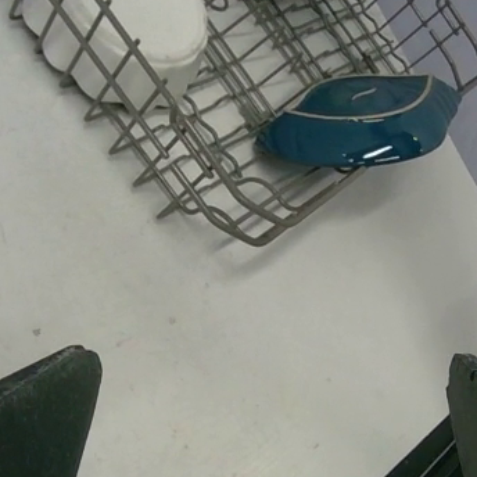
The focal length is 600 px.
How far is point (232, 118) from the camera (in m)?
0.530
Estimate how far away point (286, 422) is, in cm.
46.1
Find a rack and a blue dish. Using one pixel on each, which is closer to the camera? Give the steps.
Rack: at (373, 22), depth ≈ 72.3 cm
Blue dish: at (365, 119), depth ≈ 48.9 cm
Compare the depths: 48.9 < 72.3
Closer: blue dish
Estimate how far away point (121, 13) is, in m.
0.421
